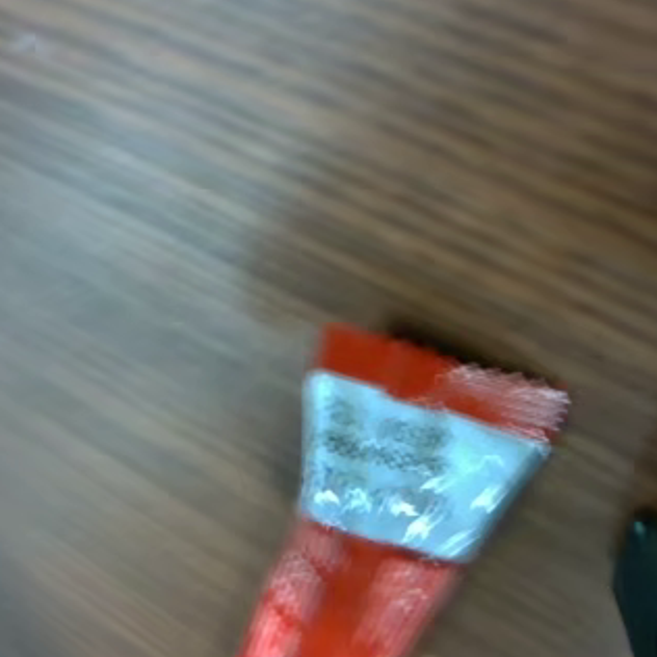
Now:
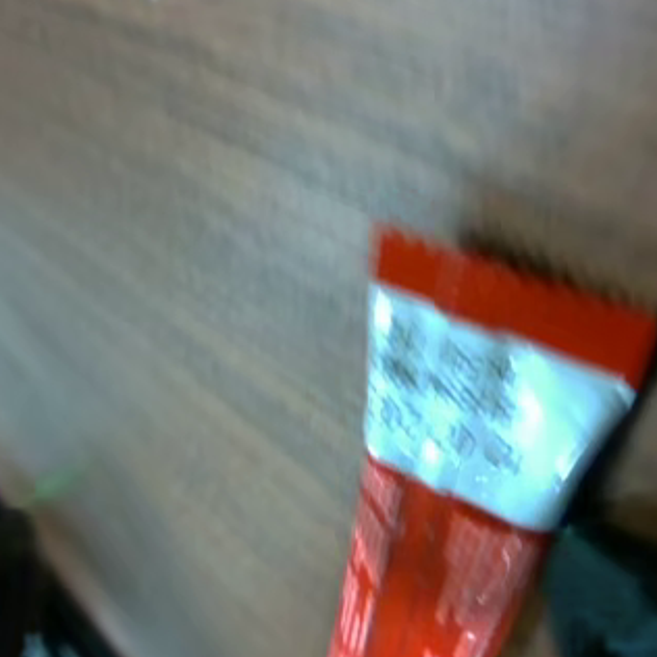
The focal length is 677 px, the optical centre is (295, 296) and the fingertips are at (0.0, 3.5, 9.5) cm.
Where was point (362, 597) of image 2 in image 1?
[284, 632]
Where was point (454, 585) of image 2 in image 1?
[376, 612]
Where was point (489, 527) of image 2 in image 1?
[416, 563]
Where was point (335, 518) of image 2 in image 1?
[236, 555]
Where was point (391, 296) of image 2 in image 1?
[336, 382]
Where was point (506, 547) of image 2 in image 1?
[429, 578]
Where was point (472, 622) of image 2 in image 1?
[390, 639]
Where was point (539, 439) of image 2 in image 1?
[468, 490]
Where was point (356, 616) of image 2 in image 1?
[274, 647]
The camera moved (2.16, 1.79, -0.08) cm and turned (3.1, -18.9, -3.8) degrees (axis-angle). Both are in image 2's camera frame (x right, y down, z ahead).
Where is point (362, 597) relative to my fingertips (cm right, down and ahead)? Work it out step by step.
Match in image 1: (284, 632)
Lens distortion: small
Without the rotation = (284, 632) rotated by (-3.1, 18.9, 3.8) degrees = (492, 702)
Parallax in x = 492 - 362 = 130 px
Pixels from centre = 492 - 295 = 197 px
Depth = (focal length * move right - pixels from centre * move ahead) / parallax = (677 * 2.16 - 197 * (-0.08)) / 130 = (1462.32 - (-15.76)) / 130 = 1478.08 / 130 = 11.4 cm
Right of the camera = (x - centre x) * depth / focal length = (362 - 295) * 11.4 / 677 = 1.1 cm
Down from the camera = (y - centre y) * depth / focal length = (597 - 296) * 11.4 / 677 = 5.1 cm
Offset = (right, down, depth) - fingertips = (1.1, 5.1, 11.4) - (0.0, 3.5, 9.5) = (1.1, 1.6, 1.9) cm
Would closing now pinch that exact spot? no
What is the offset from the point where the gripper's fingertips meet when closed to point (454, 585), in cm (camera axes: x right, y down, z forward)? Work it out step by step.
Match in image 1: (376, 612)
Lens distortion: small
Without the rotation = (376, 612) rotated by (-3.1, 18.9, 3.8) degrees = (601, 705)
Parallax in x = 601 - 454 = 147 px
Pixels from centre = 601 - 295 = 306 px
Depth = (focal length * move right - pixels from centre * move ahead) / parallax = (677 * 2.16 - 306 * (-0.08)) / 147 = (1462.32 - (-24.48)) / 147 = 1486.8 / 147 = 10.1 cm
Right of the camera = (x - centre x) * depth / focal length = (454 - 295) * 10.1 / 677 = 2.4 cm
Down from the camera = (y - centre y) * depth / focal length = (585 - 296) * 10.1 / 677 = 4.3 cm
Offset = (right, down, depth) - fingertips = (2.4, 4.3, 10.1) - (0.0, 3.5, 9.5) = (2.4, 0.8, 0.6) cm
Would closing now pinch that exact spot? maybe
